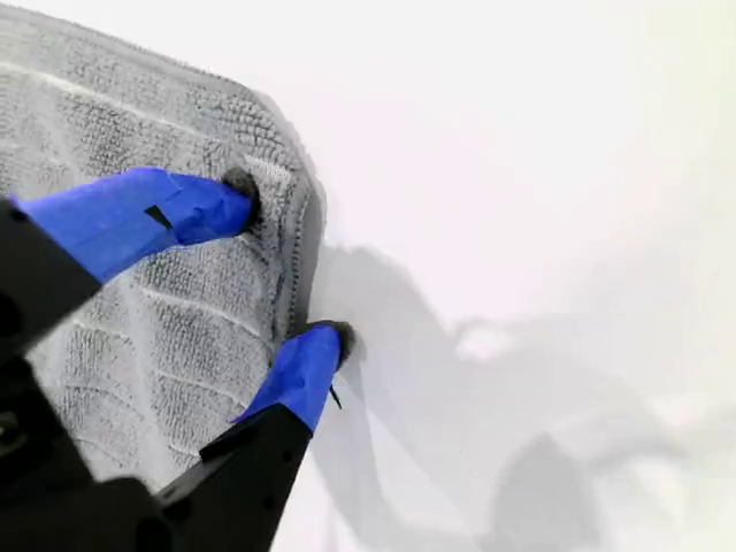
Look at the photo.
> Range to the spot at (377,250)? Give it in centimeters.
Depth: 13.5 centimeters.
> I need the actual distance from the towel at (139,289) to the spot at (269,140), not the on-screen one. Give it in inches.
Around 2.9 inches, point to point.
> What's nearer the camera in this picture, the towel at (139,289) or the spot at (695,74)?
The spot at (695,74) is closer to the camera.
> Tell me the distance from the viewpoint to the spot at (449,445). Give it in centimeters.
Estimated at 14.0 centimeters.
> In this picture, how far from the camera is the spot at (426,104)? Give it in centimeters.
It's roughly 12.2 centimeters from the lens.
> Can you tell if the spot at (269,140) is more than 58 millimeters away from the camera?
Yes.
